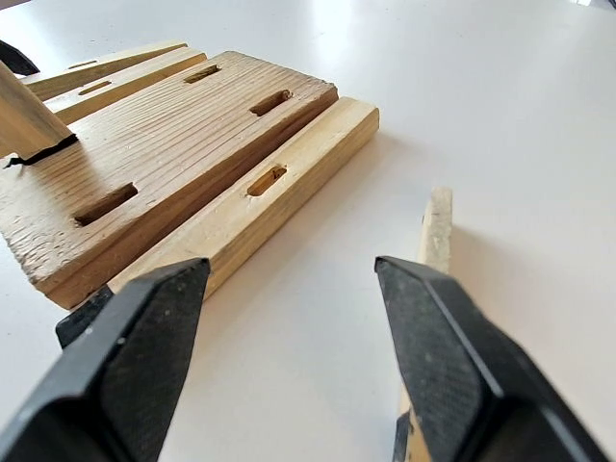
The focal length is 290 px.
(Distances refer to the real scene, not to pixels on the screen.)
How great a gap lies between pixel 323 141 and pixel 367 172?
38mm

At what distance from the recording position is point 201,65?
0.242 meters

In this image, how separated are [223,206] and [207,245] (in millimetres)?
26

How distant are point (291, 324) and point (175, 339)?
66 millimetres

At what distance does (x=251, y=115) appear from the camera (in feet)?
0.632

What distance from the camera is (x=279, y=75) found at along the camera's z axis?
22.4 centimetres

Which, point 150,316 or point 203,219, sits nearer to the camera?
point 150,316

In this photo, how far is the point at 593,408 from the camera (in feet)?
0.375

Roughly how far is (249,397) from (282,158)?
126 mm

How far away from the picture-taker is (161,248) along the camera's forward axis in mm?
136

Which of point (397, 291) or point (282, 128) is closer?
point (397, 291)

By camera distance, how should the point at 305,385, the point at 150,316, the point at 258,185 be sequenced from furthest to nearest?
the point at 258,185 → the point at 305,385 → the point at 150,316

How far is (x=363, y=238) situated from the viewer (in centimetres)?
16.3

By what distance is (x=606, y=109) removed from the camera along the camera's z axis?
227 millimetres

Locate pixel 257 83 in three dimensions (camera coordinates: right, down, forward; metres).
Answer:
(-0.033, -0.123, 0.219)

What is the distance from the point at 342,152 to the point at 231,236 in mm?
97

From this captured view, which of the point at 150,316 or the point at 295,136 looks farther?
the point at 295,136

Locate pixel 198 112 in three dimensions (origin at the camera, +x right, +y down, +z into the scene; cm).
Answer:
(-6.9, -9.1, 19.8)

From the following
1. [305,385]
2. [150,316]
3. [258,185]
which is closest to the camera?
[150,316]

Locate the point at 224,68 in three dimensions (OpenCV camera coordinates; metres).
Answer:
(-0.062, -0.145, 0.237)

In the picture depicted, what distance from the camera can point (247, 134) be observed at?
18.1cm

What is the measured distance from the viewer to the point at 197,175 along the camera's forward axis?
0.158 m
